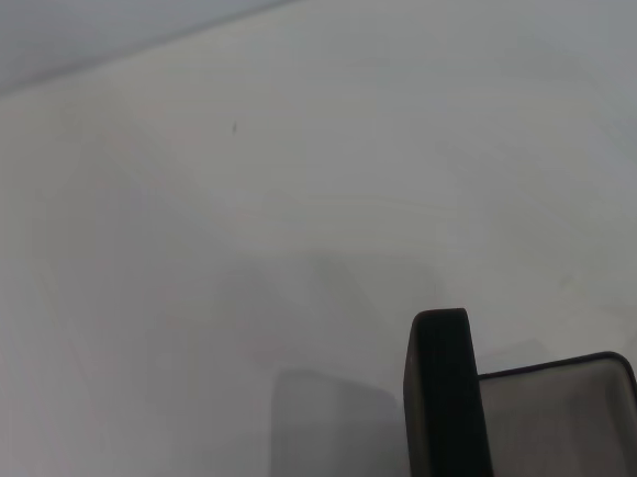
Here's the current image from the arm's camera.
How much distance separates the camera from point <481, 95>?
Answer: 428 mm
how far behind point <167, 410>, depth-wise, is point <171, 66>?
Answer: 93 mm
In this picture, how far from the camera is point <366, 256>?
Answer: 347 mm
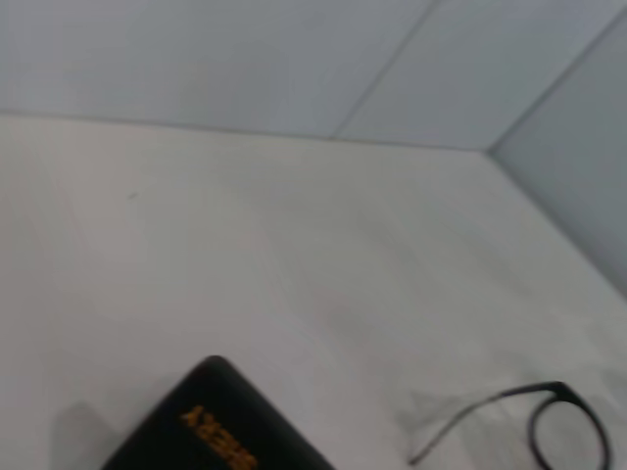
How much distance separates the camera from point <543, 82>?
Answer: 779 mm
In this picture, how far from the camera is point <111, 440>?
Answer: 302 mm
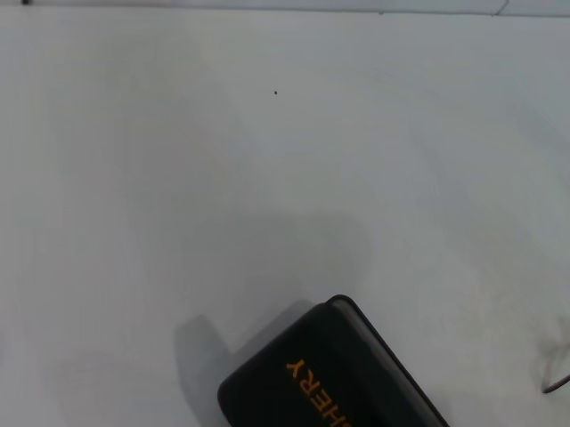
How much distance separates the camera from point <478, 44>?
Answer: 472 mm
In this picture, how far from the camera is point <279, 184>?
Answer: 332 mm
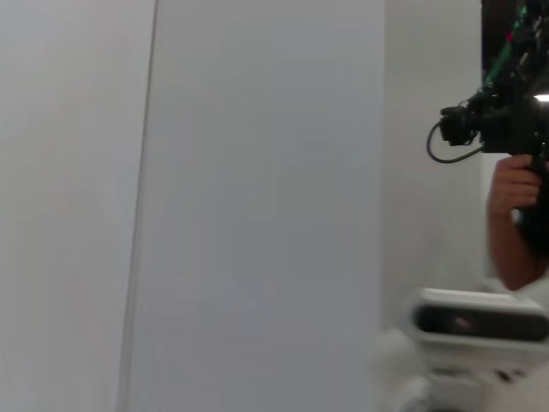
How much distance separates the camera from point <120, 130>?
Answer: 762 mm
In this picture, how far from the camera is point <281, 59>?
Answer: 876 mm
